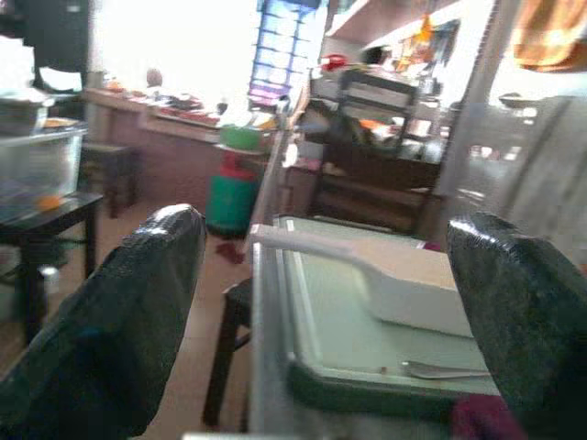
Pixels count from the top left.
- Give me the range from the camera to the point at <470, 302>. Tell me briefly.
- Close to 9.0 cm.
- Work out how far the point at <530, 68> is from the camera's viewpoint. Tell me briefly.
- 101.4 cm or so.
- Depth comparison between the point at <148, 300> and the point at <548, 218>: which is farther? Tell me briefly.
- The point at <548, 218>, by depth.
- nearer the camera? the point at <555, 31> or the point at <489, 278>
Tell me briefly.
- It looks like the point at <489, 278> is nearer.
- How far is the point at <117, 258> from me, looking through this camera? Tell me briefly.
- 7.0 cm or so.
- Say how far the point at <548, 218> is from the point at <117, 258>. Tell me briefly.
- ~96.7 cm
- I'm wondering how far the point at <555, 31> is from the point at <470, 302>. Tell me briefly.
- Roughly 116.8 cm in a straight line.
